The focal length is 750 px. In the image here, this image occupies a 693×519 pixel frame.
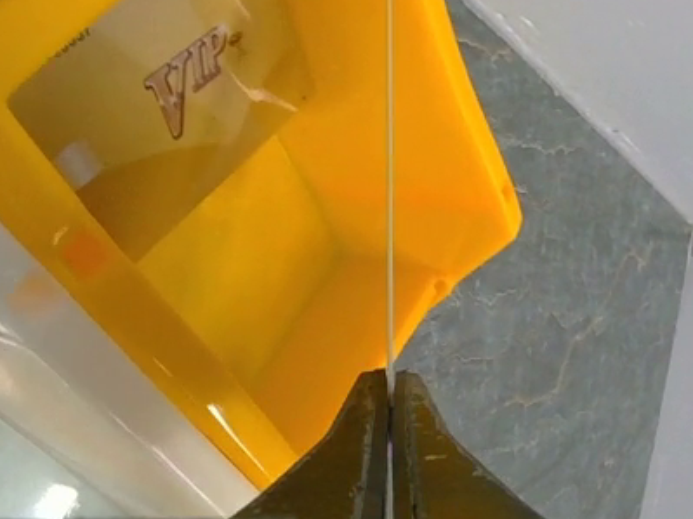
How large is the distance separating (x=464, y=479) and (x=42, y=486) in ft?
0.498

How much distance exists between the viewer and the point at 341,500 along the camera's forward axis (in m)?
0.084

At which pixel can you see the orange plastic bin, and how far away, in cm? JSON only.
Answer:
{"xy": [469, 155], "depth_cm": 21.6}

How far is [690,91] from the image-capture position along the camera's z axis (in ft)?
1.325

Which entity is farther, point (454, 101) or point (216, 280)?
point (216, 280)

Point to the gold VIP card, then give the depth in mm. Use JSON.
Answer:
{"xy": [165, 87], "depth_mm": 176}

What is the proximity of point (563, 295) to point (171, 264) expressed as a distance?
0.312 metres

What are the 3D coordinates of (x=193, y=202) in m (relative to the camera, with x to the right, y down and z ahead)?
(-0.037, -0.014, 0.187)

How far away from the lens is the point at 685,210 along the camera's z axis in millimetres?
668

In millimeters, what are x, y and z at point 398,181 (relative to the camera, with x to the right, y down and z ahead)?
(17, -25, 241)

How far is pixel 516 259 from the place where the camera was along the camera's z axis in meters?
0.416

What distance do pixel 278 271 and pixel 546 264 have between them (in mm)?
234

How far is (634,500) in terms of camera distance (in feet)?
2.207

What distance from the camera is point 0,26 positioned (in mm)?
108

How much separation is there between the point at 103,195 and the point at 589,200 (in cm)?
38.7

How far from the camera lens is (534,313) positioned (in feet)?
1.462

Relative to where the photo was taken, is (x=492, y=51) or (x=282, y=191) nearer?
(x=282, y=191)

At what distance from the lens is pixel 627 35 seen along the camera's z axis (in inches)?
13.98

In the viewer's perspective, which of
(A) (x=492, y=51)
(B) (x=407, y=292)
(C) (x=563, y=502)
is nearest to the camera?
(B) (x=407, y=292)

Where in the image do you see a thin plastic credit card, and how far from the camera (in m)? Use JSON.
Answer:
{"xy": [389, 172], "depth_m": 0.238}
